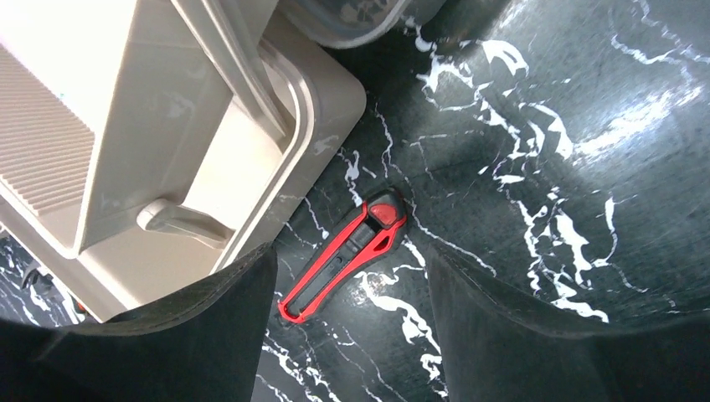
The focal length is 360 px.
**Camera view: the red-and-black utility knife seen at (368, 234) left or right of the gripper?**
Right

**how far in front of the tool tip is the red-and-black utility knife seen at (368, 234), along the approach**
6.0 cm

